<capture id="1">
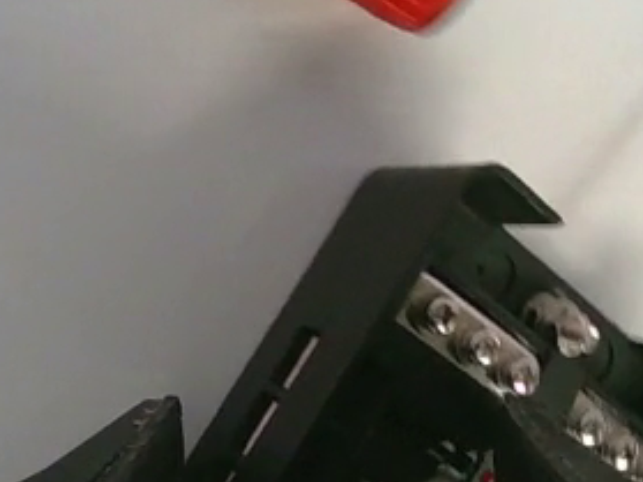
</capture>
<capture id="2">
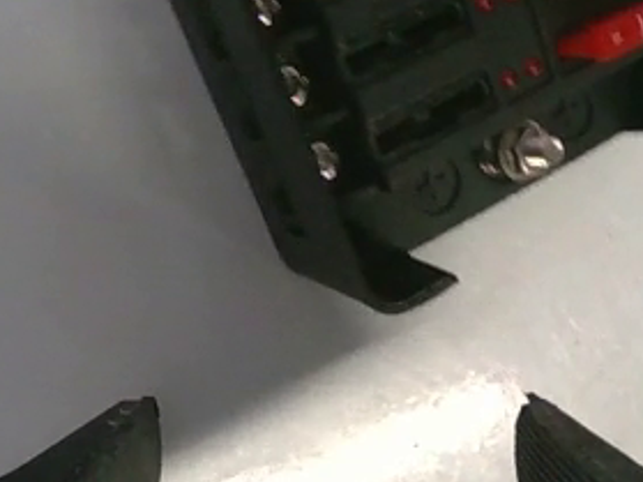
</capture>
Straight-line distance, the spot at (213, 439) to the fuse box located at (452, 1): 8 cm.
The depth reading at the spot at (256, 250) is 16 cm.
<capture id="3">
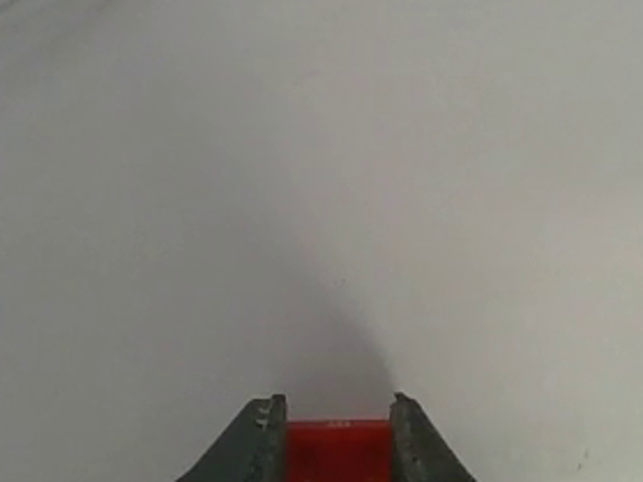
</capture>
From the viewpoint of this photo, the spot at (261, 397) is 15 cm away.
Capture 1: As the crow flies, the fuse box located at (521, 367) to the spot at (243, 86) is 7 cm.
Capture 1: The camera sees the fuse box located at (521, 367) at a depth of 15 cm.
